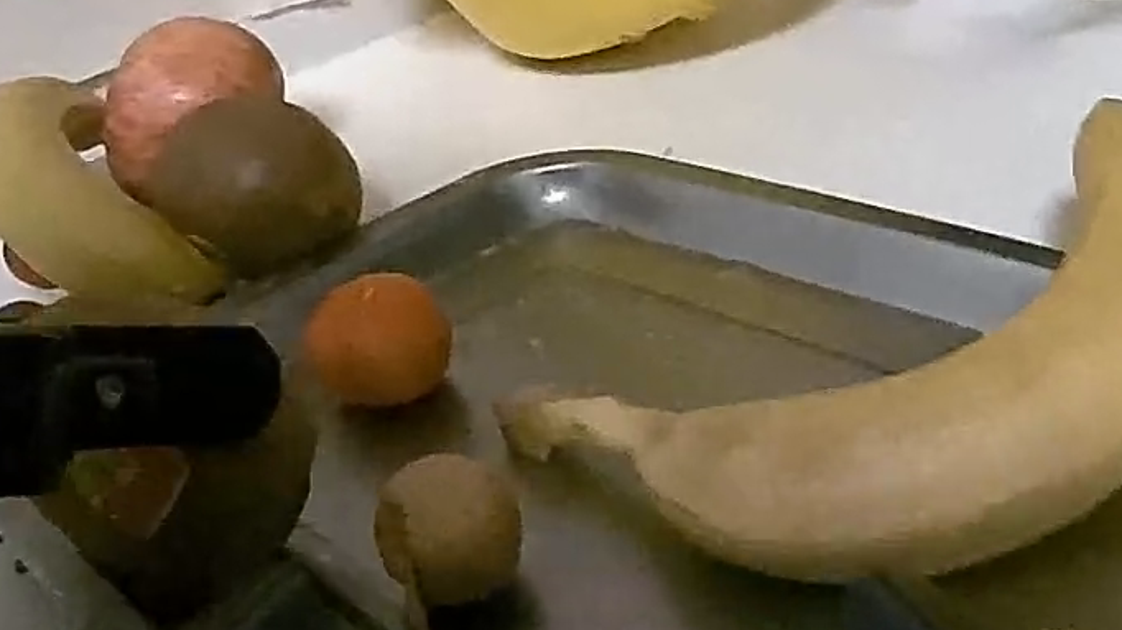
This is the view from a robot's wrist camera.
Which way should a virtual pan shift the view, left or right, so that the kiwi at (191, 540) drifts toward the centre?
[A] left
[B] right
Answer: A
If a loop walks image rows from top to bottom, which of the kiwi at (191, 540) or the orange at (380, 338) does it hit first?
[A] the orange
[B] the kiwi
Answer: A
Held up as a printed transparency and seen from its reverse side, which side of the orange at (380, 338) would the banana at (981, 408) be on, left or right?
[A] right
[B] left
Answer: B
For a viewer looking at a mirror reflection of this photo, which item sits on the left-hand side, the kiwi at (191, 540) or the orange at (380, 338)?
[A] the kiwi
[B] the orange
Answer: B
